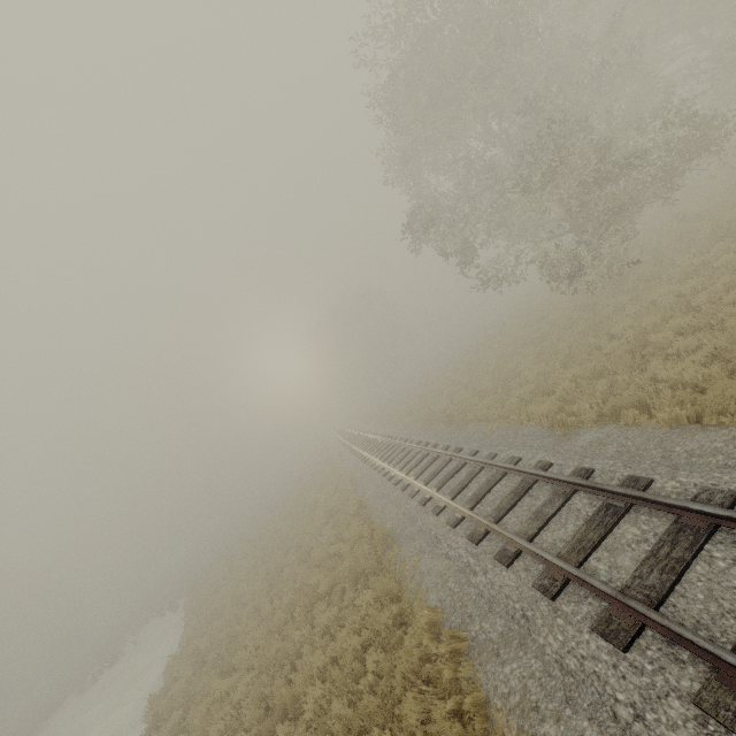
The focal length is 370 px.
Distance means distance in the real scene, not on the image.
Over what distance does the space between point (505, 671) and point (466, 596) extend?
1788 mm

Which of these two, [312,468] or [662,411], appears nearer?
[662,411]

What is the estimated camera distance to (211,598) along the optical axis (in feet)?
77.2

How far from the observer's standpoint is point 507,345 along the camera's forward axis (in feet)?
79.4

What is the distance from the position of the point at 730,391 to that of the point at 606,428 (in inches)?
92.5

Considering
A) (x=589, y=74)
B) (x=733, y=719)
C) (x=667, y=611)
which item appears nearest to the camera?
(x=733, y=719)

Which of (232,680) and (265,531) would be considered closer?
(232,680)

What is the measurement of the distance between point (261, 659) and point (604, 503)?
9894 mm

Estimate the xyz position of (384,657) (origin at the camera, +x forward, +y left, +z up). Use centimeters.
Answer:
(729, -33, -573)

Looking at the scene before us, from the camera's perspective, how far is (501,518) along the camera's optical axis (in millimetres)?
7812

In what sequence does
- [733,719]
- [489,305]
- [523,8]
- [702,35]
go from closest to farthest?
[733,719] < [523,8] < [702,35] < [489,305]

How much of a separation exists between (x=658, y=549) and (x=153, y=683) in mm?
24763

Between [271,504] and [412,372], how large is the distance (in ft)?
90.9

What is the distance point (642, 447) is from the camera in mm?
6855

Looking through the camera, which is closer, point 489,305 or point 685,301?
point 685,301

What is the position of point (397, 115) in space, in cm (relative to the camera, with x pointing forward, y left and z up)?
(1933, -154, 1326)

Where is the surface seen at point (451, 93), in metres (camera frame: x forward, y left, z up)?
(16.75, -3.79, 12.48)

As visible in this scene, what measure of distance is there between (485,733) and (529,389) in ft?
36.9

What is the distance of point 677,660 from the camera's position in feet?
12.1

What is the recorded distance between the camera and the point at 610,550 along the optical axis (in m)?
5.32

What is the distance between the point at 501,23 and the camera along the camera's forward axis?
1568 cm

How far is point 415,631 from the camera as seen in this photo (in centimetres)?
779
